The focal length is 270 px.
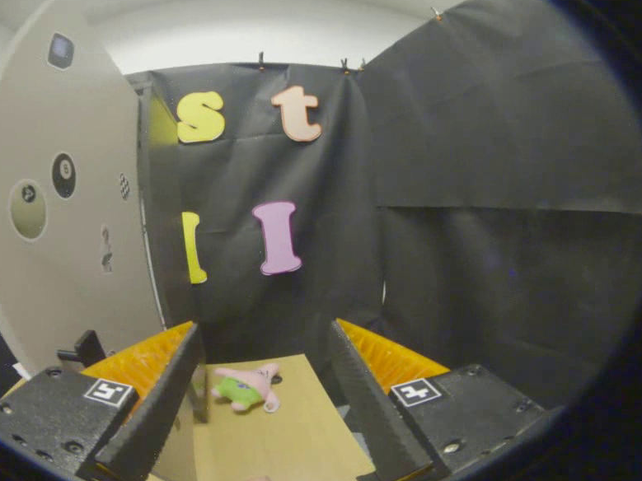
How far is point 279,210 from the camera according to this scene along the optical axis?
1.011 metres

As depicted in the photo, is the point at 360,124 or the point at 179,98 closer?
the point at 179,98

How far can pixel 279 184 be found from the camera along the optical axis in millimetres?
1005

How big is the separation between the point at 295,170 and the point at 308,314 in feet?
2.233

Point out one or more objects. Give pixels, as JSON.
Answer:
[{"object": "light wooden board", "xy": [293, 441]}, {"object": "shoe cabinet", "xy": [54, 210]}, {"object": "small black handle", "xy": [87, 349]}]

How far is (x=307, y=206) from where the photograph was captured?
1.042 metres

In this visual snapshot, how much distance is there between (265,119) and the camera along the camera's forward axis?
37.42 inches

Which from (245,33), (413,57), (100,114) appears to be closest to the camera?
(100,114)

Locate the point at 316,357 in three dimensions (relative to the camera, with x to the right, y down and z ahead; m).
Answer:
(0.003, 0.636, 1.185)

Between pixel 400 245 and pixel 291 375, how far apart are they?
2.226 ft

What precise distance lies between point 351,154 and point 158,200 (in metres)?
0.828

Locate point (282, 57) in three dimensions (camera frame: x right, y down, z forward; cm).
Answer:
(-12.5, -100.0, 100.0)

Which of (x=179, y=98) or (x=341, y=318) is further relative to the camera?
(x=341, y=318)

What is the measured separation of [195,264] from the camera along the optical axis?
3.071ft

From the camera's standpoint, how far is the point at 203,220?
3.054ft

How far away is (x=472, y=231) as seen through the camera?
0.703 m

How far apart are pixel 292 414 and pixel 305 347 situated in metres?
0.534

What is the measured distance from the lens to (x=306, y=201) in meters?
1.037
